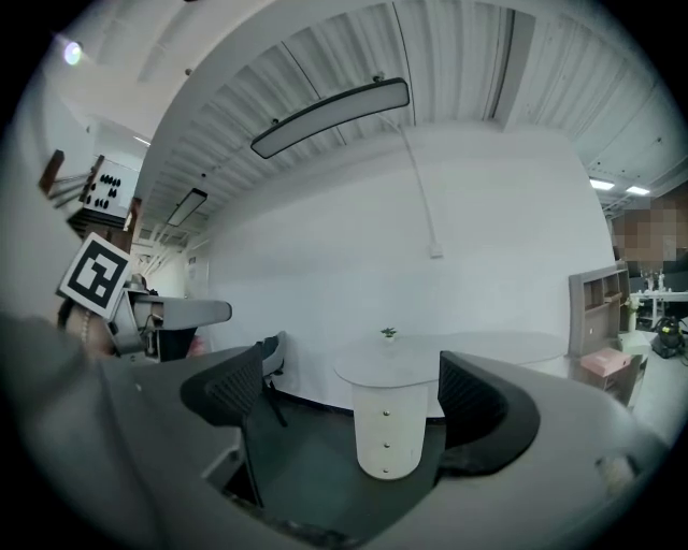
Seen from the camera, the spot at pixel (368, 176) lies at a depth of 125.0 cm.
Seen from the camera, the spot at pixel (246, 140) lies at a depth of 113.2 cm.
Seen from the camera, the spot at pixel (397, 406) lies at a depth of 52.3 cm.
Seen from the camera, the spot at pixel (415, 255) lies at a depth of 105.7 cm.
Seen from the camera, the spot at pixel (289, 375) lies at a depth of 132.9 cm.
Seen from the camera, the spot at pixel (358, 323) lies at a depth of 115.1 cm.
